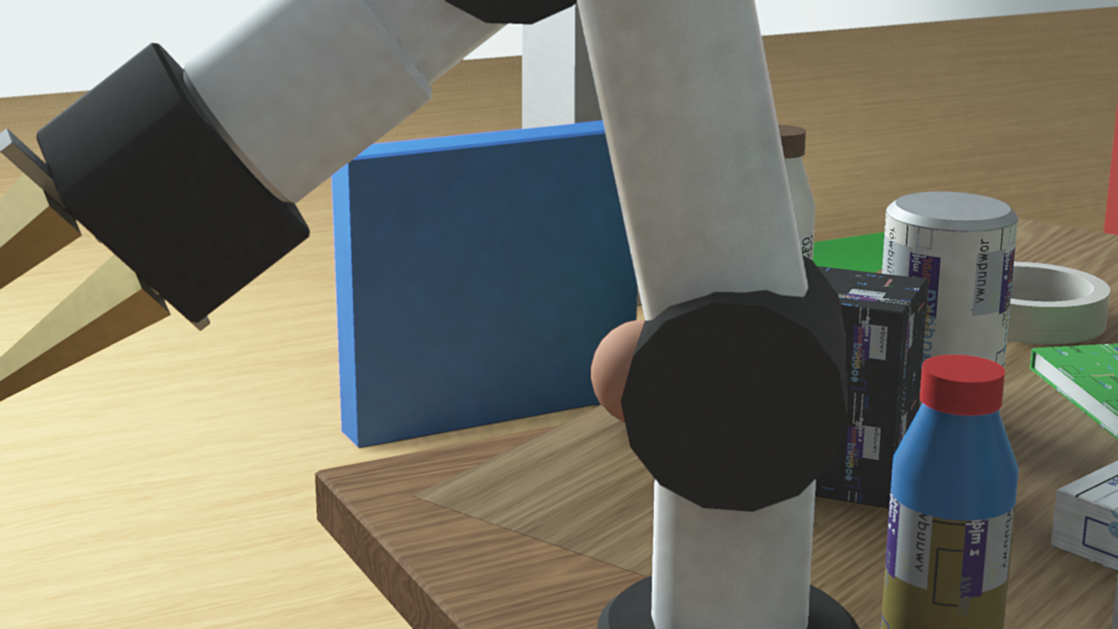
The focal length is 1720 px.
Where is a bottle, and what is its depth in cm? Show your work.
Position in the image: (952, 503)
Edges: (891, 489), (1015, 498)
Span in the image = sqrt((1015 - 891)^2 + (498 - 489)^2) = 124 px
Actual span: about 4.5 cm
Depth = focal length * actual span / span in the image = 1720 * 4.5 / 124 = 62.4 cm
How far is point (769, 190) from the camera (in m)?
0.57
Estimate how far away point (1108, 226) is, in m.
3.11
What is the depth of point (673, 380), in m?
0.57
